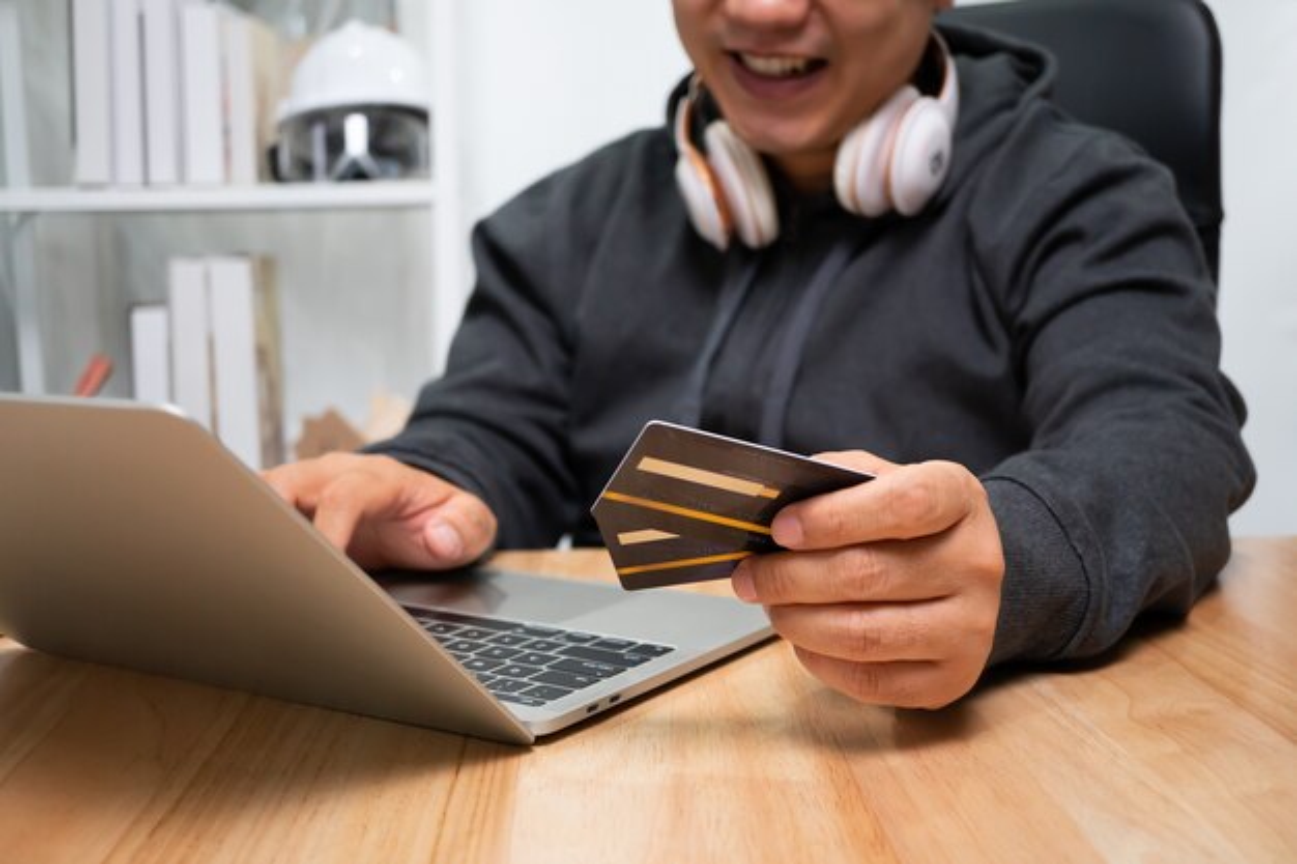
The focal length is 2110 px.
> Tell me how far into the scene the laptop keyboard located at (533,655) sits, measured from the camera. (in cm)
84 cm
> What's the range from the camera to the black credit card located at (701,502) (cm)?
74 cm
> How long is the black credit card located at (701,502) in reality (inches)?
4 in
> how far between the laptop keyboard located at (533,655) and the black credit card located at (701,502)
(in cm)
13 cm
